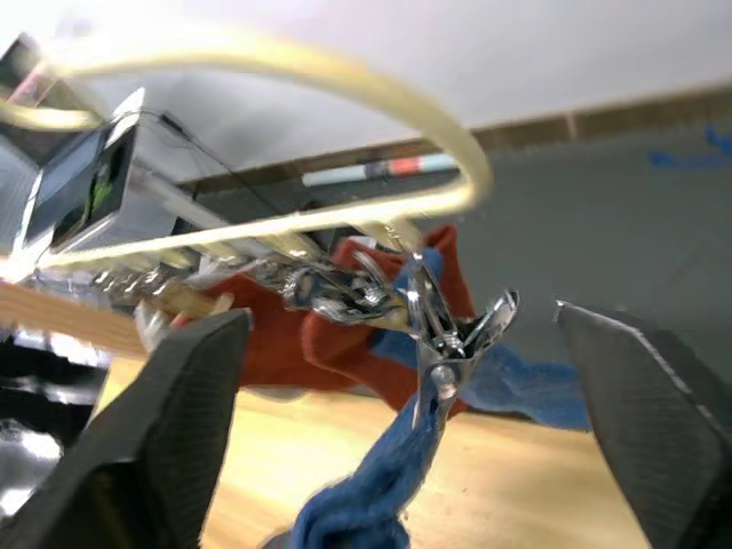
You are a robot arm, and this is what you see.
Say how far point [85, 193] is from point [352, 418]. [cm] approximately 96.6 centimetres
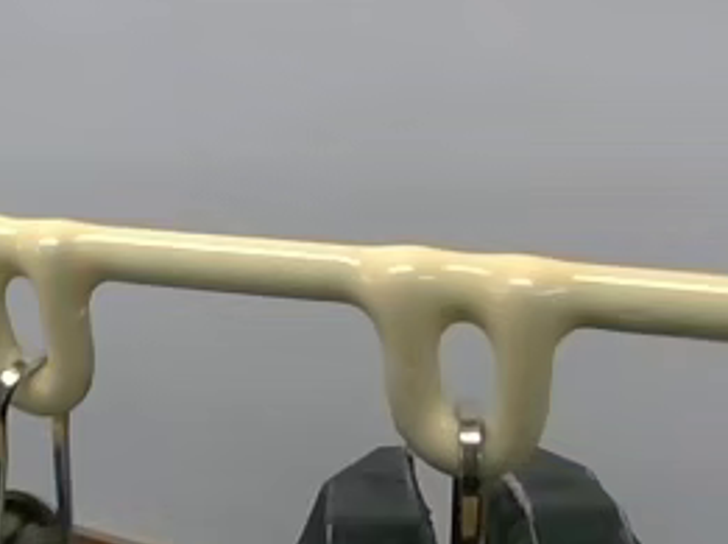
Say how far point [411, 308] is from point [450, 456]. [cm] approximately 1.3 centimetres
